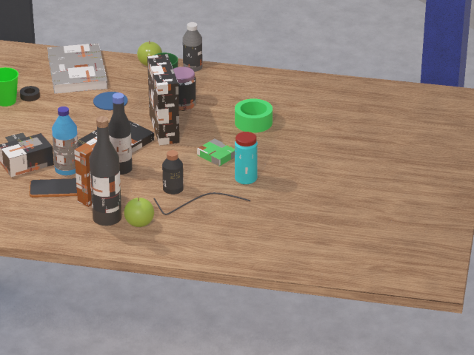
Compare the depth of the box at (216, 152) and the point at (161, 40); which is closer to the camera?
The box at (216, 152).
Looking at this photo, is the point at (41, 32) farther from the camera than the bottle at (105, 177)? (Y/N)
Y.
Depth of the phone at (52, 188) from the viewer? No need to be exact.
15 ft.
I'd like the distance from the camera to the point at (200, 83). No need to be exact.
16 ft.
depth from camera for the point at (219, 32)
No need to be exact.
23 ft.
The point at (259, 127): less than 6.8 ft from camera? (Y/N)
N.
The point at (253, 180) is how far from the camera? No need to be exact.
15 ft.
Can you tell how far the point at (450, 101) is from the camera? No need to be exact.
16 ft.
